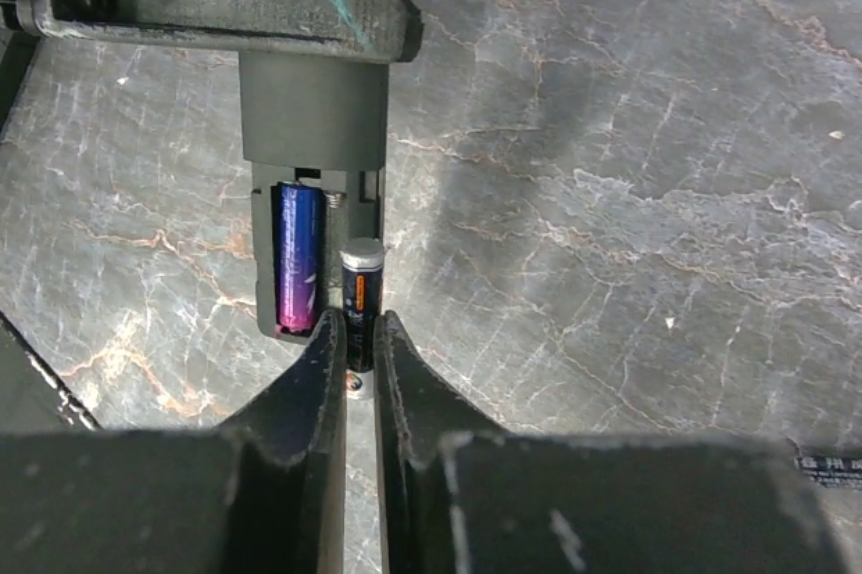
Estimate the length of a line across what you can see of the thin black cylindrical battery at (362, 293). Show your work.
True size ≈ 3.4 cm
Edge pixels: (362, 239), (362, 373)
Size in the image = 373 − 239 = 134 px
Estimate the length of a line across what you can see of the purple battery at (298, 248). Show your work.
True size ≈ 4.2 cm
Edge pixels: (295, 332), (301, 186)
Size in the image = √((301 − 295)² + (332 − 186)²) = 146 px
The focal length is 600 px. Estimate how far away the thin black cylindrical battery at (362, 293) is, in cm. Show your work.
Distance from the camera = focal length × true size / size in the image = 600 × 3.4 / 134 = 15.2 cm
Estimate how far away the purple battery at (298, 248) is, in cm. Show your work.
Distance from the camera = focal length × true size / size in the image = 600 × 4.2 / 146 = 17.3 cm
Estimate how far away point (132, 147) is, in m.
0.299
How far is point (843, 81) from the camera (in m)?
0.181
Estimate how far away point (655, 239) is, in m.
0.205
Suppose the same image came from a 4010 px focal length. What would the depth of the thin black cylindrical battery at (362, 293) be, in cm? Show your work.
Distance from the camera = focal length × true size / size in the image = 4010 × 3.4 / 134 = 101.7 cm
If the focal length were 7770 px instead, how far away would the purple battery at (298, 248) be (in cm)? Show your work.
Distance from the camera = focal length × true size / size in the image = 7770 × 4.2 / 146 = 223.5 cm
